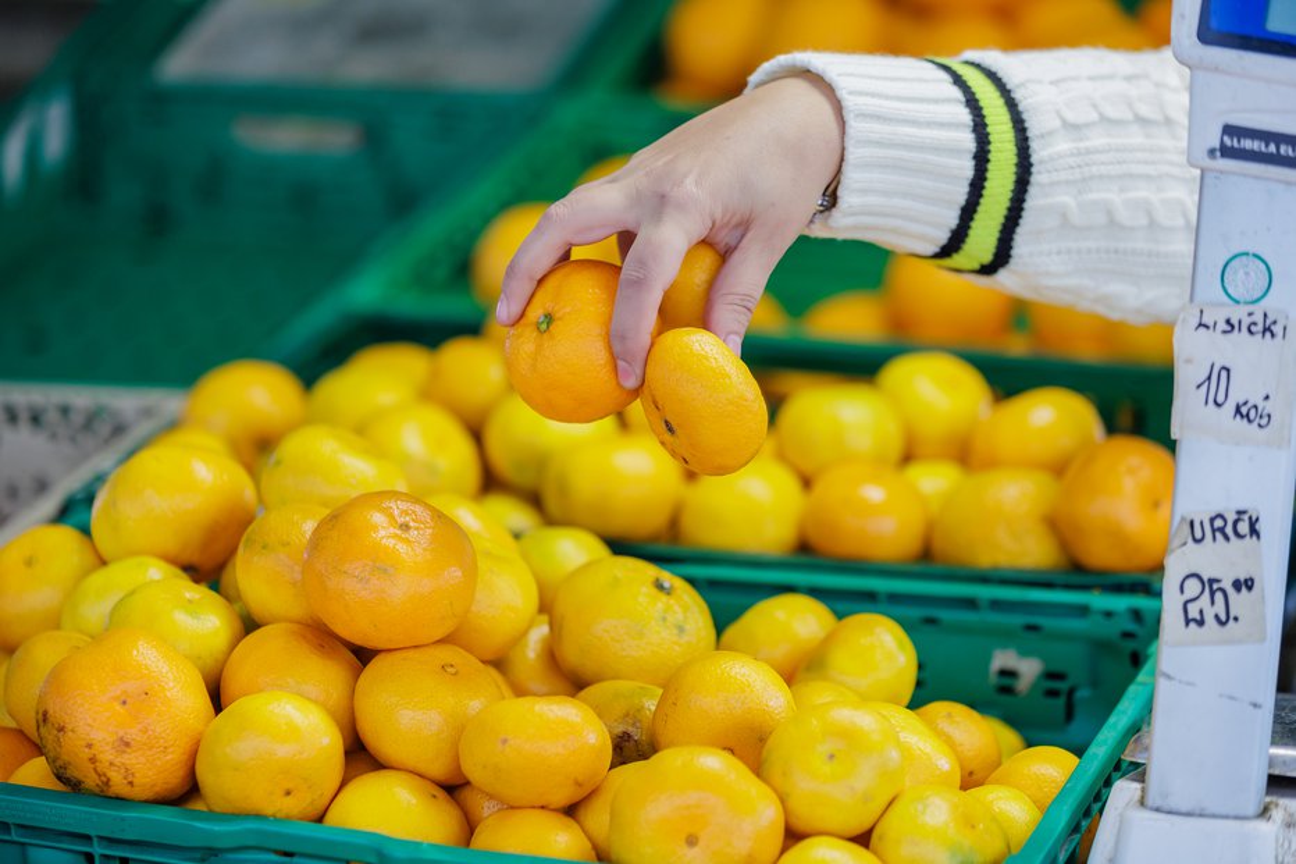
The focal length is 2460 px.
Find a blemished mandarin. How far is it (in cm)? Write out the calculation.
Position in the image: (124, 718)
Opposite edges: (42, 688), (198, 745)
Span in pixels = √((198 - 42)² + (745 - 688)²) = 166 px
Physical span ≈ 6.6 cm
Depth = focal length × physical span / span in pixels = 2460 × 6.6 / 166 = 97.8 cm
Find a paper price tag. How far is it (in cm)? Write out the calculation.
Position in the image: (1214, 580)
Opposite edges: (1206, 644), (1222, 509)
Span in pixels = √((1222 - 1206)² + (644 - 509)²) = 136 px
Physical span ≈ 4.7 cm
Depth = focal length × physical span / span in pixels = 2460 × 4.7 / 136 = 85.0 cm
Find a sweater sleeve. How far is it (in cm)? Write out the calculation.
Position in the image: (1021, 170)
Opposite edges: (754, 82), (1192, 216)
Span in pixels = √((1192 - 754)² + (216 - 82)²) = 458 px
Physical span ≈ 20.9 cm
Depth = focal length × physical span / span in pixels = 2460 × 20.9 / 458 = 112.3 cm
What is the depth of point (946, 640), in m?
1.200
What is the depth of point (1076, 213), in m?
1.140
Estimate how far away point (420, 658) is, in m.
1.022
